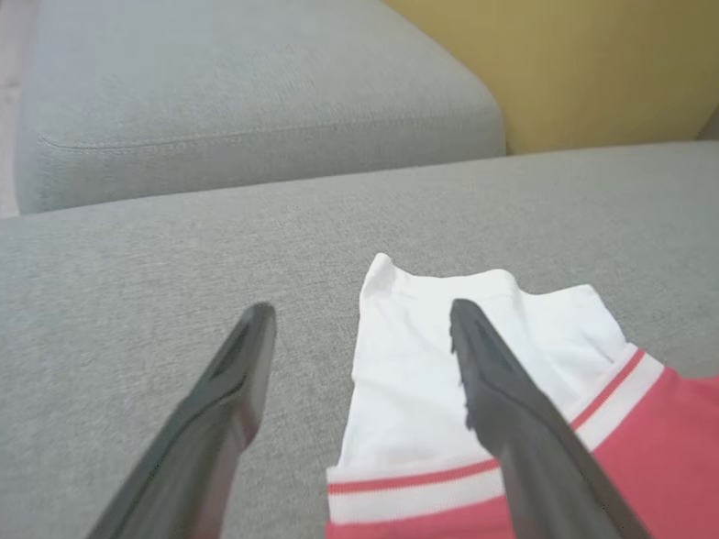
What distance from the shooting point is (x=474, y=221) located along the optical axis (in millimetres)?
305

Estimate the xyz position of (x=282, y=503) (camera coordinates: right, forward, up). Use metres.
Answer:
(-0.029, 0.163, -0.087)

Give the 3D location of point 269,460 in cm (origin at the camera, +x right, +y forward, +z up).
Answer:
(-3.5, 17.4, -7.5)

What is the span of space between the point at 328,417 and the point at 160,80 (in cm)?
41.1

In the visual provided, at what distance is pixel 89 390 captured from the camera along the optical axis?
0.616 ft

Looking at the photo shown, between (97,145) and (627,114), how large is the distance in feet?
1.993

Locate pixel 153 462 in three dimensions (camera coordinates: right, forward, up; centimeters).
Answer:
(-3.1, 6.6, -2.9)

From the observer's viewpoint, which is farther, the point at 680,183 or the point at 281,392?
the point at 680,183

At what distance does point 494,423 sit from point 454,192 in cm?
27.6

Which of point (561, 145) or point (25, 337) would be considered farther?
point (561, 145)

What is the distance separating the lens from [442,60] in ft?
1.999

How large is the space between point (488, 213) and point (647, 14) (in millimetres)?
361

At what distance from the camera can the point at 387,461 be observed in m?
0.162

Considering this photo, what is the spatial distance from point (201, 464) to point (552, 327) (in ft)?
0.639

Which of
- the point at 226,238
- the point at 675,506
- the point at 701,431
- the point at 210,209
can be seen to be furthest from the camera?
the point at 210,209

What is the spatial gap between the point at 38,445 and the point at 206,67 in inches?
16.42

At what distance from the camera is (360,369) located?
19.9 cm

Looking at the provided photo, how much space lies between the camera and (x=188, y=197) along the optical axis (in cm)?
31.4

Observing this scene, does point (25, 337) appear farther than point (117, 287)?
No

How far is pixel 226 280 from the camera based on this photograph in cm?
24.4

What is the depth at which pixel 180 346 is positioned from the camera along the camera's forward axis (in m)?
0.208

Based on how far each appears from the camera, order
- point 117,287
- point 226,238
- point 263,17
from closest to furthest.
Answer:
point 117,287 → point 226,238 → point 263,17

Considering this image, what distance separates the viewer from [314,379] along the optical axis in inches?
7.94
